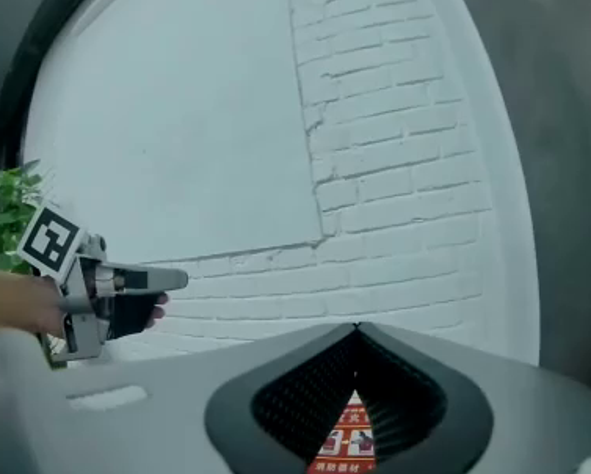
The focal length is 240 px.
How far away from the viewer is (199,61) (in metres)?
0.641

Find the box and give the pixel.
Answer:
(342, 438)

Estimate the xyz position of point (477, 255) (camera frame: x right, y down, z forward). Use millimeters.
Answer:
(375, 48, 404)

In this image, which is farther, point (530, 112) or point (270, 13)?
point (270, 13)

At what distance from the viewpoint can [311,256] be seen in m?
0.559

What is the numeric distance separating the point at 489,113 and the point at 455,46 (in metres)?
0.188

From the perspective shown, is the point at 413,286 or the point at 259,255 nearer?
the point at 413,286

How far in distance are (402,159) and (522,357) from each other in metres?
0.541

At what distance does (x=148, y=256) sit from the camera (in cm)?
80.7

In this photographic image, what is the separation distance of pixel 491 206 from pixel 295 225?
44.0 centimetres

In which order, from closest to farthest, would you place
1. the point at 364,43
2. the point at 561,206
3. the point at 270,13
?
1. the point at 561,206
2. the point at 364,43
3. the point at 270,13

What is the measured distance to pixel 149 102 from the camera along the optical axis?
2.456 feet

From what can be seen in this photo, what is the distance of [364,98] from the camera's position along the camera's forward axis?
0.463 m

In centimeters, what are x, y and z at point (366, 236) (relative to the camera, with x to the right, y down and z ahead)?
(15.2, 0.0, 50.2)

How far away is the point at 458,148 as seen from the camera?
394 millimetres

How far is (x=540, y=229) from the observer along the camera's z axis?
0.297 metres

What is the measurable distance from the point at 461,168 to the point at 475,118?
0.388 feet

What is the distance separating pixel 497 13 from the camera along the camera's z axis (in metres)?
0.217
